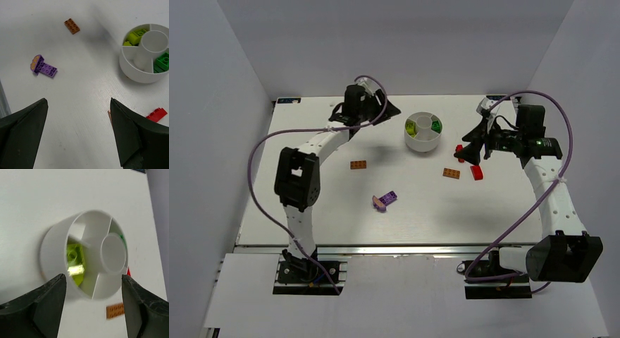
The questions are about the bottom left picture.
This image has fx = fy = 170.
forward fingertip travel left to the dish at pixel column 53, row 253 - 3 in
